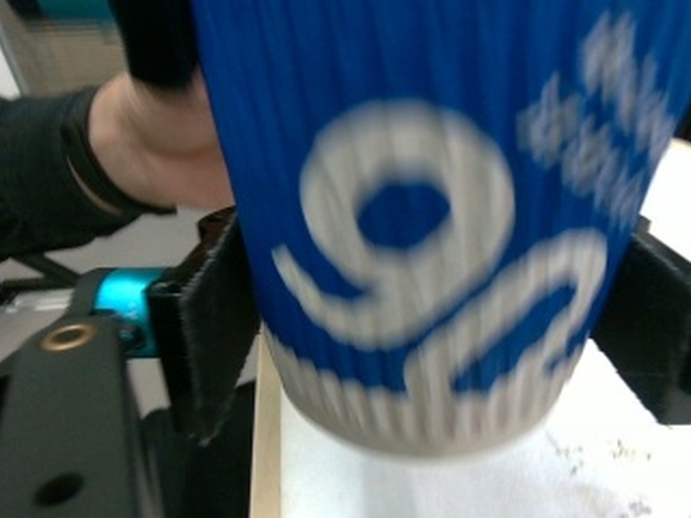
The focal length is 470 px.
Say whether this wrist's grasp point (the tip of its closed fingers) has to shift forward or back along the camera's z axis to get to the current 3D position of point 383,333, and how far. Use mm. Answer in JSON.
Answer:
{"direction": "back", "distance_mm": 23}

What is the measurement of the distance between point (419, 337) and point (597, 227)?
0.037m

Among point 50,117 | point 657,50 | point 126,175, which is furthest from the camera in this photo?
point 50,117

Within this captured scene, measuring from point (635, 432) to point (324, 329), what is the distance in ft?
0.746

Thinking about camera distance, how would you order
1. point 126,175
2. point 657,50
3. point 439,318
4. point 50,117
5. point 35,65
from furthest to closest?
point 35,65 → point 50,117 → point 126,175 → point 439,318 → point 657,50

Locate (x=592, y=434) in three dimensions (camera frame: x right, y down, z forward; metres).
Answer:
(0.131, 0.093, 0.238)

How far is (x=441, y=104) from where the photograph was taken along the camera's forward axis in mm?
64

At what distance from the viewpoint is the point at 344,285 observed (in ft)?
0.278

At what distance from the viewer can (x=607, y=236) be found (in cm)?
8.1

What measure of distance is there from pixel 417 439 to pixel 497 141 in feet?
0.220

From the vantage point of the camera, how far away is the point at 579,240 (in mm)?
79

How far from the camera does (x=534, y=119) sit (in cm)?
6.4

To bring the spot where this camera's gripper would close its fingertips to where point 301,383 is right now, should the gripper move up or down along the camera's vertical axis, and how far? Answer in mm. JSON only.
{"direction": "down", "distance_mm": 20}

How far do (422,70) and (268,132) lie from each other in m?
0.026

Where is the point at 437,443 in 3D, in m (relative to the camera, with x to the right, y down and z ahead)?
(0.020, 0.041, 0.102)

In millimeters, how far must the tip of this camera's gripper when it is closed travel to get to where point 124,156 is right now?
154

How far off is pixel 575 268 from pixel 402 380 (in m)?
0.039

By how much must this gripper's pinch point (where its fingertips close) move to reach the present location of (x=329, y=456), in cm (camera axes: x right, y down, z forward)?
(-2.5, 9.4, 13.1)

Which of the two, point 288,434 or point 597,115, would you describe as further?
point 288,434

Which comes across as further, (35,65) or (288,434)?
(35,65)

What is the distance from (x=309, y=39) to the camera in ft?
0.206

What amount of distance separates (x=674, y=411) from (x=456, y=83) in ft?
0.228

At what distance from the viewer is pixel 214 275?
0.089 meters

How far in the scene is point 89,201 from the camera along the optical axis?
24.6cm

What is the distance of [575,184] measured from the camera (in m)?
0.071

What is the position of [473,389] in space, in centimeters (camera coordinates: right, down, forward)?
(2.6, 2.7, 9.3)

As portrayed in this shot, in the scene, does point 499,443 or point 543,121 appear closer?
point 543,121
